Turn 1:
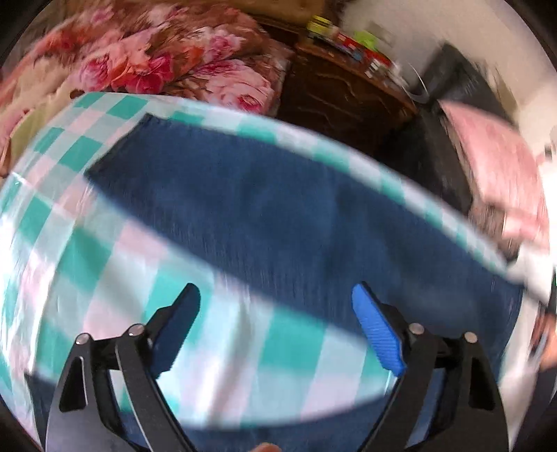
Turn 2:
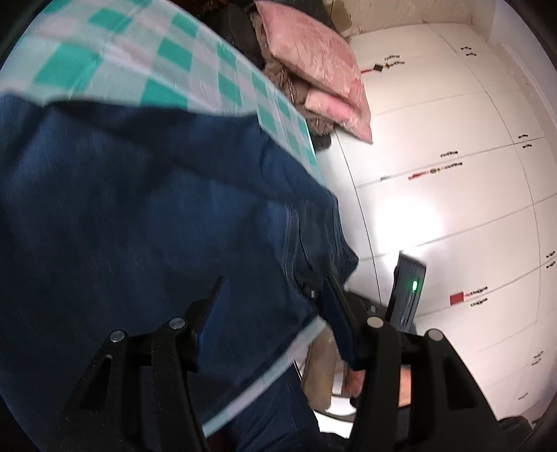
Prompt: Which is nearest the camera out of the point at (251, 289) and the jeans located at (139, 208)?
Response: the jeans located at (139, 208)

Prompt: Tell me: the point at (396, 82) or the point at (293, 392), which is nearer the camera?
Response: the point at (293, 392)

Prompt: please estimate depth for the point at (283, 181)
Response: 31.0 cm

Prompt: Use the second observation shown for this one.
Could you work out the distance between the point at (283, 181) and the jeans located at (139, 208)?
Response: 22.4 cm

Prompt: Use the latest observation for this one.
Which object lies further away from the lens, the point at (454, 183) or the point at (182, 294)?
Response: the point at (454, 183)

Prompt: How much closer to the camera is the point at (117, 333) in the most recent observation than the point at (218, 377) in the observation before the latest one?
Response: 8.2 cm

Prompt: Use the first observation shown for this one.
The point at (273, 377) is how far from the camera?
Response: 15.4 cm

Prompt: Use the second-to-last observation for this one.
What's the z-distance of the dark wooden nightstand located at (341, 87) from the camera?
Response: 66.1 cm

